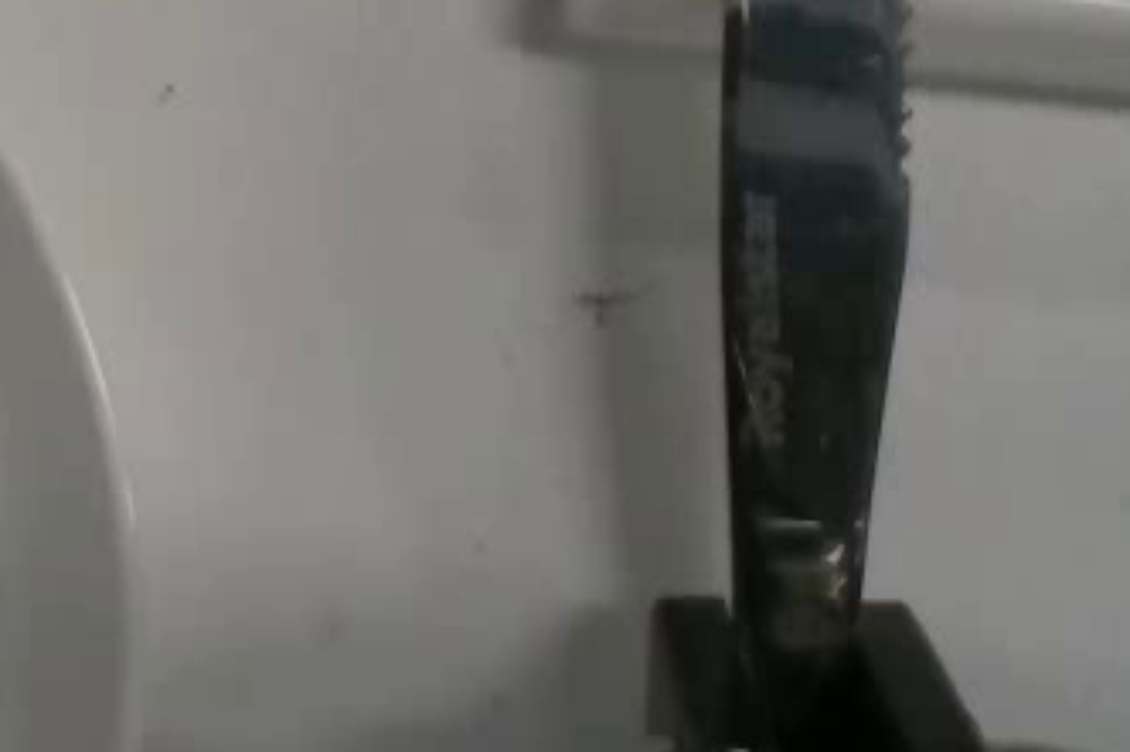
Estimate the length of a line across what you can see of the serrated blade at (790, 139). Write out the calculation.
Real size ≈ 1.4 cm
Edge pixels: (723, 139), (903, 139)
Apparent size = 903 − 723 = 180 px
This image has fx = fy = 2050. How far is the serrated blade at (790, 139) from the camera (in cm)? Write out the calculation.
Depth = focal length × real size ÷ apparent size = 2050 × 1.4 ÷ 180 = 15.9 cm
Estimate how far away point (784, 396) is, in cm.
17.3
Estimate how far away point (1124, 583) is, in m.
0.212
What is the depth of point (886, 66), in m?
0.166
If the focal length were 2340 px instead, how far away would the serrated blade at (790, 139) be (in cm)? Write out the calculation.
Depth = focal length × real size ÷ apparent size = 2340 × 1.4 ÷ 180 = 18.2 cm
